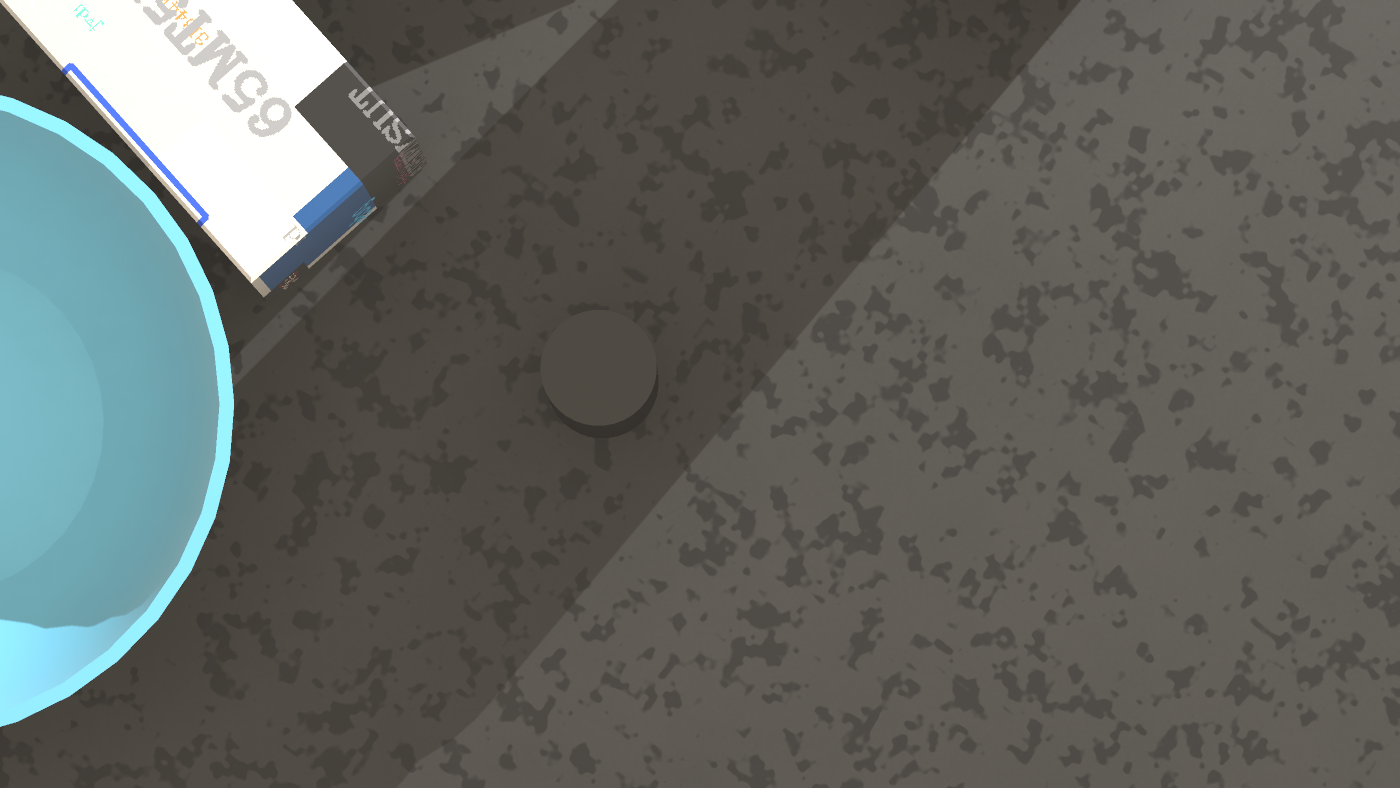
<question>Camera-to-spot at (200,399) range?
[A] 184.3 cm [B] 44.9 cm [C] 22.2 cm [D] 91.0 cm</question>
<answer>[D] 91.0 cm</answer>
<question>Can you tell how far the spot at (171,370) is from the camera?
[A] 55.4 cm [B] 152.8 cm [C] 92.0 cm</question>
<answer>[C] 92.0 cm</answer>
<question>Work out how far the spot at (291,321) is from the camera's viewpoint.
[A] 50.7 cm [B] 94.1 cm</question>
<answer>[B] 94.1 cm</answer>
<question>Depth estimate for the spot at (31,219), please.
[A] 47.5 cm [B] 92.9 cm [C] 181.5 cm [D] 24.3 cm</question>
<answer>[B] 92.9 cm</answer>
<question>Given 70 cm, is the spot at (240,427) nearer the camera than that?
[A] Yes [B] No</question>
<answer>[B] No</answer>
